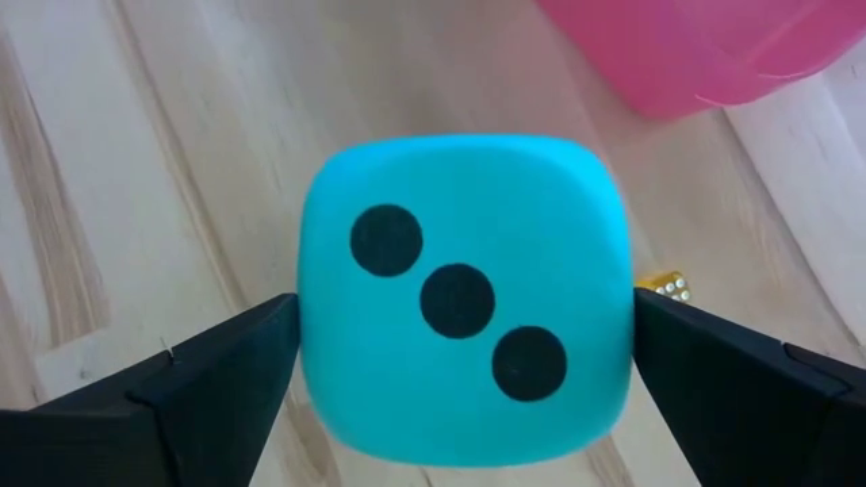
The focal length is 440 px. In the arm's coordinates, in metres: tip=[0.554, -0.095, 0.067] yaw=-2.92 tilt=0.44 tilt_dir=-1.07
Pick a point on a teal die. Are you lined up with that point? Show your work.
Teal die: pixel (464, 298)
Going straight down, the gripper lands at: (472, 315)
Gap right in the image ~ -0.001 m
Gap up in the image ~ 0.004 m
Image right, in the arm's axes = (cos(yaw), sin(yaw)) = (cos(-2.92), sin(-2.92)) = (-0.976, -0.220)
Image up, in the arm's axes = (-sin(yaw), cos(yaw)) = (0.220, -0.976)
Move = gap right * image right + gap up * image up = -0.001 * (-0.976, -0.220) + 0.004 * (0.220, -0.976) = (0.002, -0.004) m
Goal = tip + move = (0.554, -0.095) + (0.002, -0.004) = (0.556, -0.099) m
Length of the move = sqrt(0.002**2 + (-0.004)**2) = 0.004 m
Lined up (within 0.02 m)? 0.004 < 0.02, so yes
